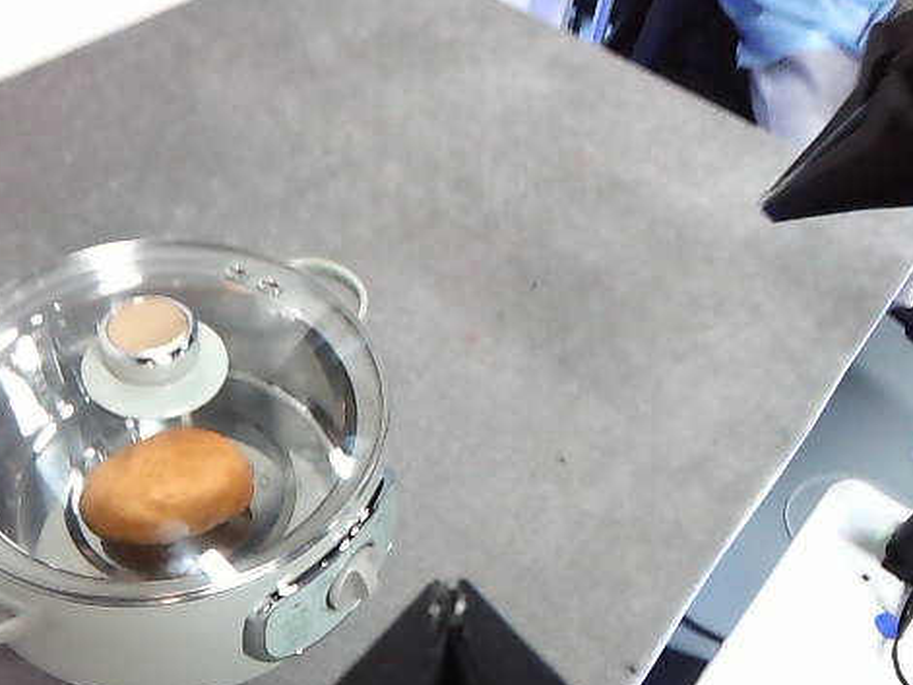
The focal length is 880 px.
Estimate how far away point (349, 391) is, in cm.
50.2
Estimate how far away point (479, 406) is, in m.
0.670
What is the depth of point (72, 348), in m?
0.521
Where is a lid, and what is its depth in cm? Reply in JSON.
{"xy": [144, 338], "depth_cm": 41.8}
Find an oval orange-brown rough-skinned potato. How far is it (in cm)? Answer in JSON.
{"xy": [183, 480], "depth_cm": 48.6}
